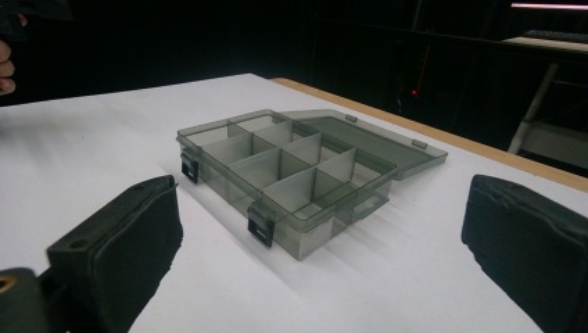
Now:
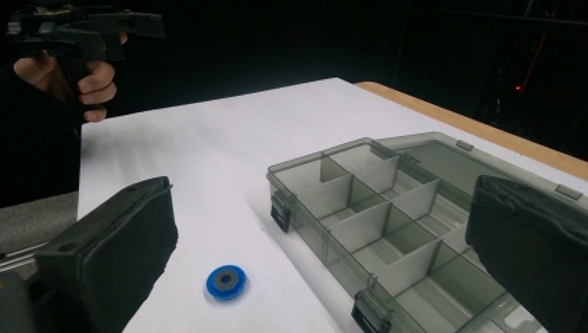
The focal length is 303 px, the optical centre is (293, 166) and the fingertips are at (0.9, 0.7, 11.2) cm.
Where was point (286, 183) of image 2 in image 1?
[194, 141]
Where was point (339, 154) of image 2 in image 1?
[244, 122]
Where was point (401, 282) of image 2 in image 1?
[289, 205]
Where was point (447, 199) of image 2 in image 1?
[332, 150]
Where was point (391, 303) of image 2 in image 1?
[273, 206]
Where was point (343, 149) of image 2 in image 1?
[247, 118]
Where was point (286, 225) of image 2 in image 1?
[195, 177]
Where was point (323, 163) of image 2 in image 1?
[230, 129]
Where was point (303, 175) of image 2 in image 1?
[211, 138]
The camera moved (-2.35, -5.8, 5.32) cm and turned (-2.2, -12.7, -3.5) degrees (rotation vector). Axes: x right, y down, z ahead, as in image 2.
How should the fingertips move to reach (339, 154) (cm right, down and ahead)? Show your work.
In image 1: (244, 122)
Lens distortion: small
Corrected for the turn = (244, 122) rotated by (2.2, 12.7, 3.5) degrees = (315, 110)
Disparity in y = 110 - 154 = -44 px
Pixels from centre = 110 - 166 = -56 px
Depth = (focal length * move down - pixels from centre * move ahead) / disparity = (303 * (-5.8) - (-56) * 5.32) / (-44) = (-1757.4 - (-297.92)) / (-44) = -1459.48 / (-44) = 33.2 cm
Right of the camera = (x - centre x) * depth / focal length = (339 - 293) * 33.2 / 303 = 5.0 cm
Down from the camera = (y - centre y) * depth / focal length = (154 - 166) * 33.2 / 303 = -1.3 cm
From the fingertips = (right, down, depth) - fingertips = (5.0, -1.3, 33.2) - (0.9, 0.7, 11.2) = (4.1, -2.0, 22.0) cm
Between the fingers? no
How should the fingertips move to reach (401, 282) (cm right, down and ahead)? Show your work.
In image 1: (289, 205)
Lens distortion: small
Corrected for the turn = (289, 205) rotated by (2.2, 12.7, 3.5) degrees = (355, 196)
Disparity in y = 196 - 282 = -86 px
Pixels from centre = 196 - 166 = 30 px
Depth = (focal length * move down - pixels from centre * move ahead) / disparity = (303 * (-5.8) - 30 * 5.32) / (-86) = (-1757.4 - 159.6) / (-86) = -1917 / (-86) = 22.3 cm
Right of the camera = (x - centre x) * depth / focal length = (401 - 293) * 22.3 / 303 = 7.9 cm
Down from the camera = (y - centre y) * depth / focal length = (282 - 166) * 22.3 / 303 = 8.5 cm
From the fingertips = (right, down, depth) - fingertips = (7.9, 8.5, 22.3) - (0.9, 0.7, 11.2) = (7.0, 7.8, 11.1) cm
Between the fingers? no
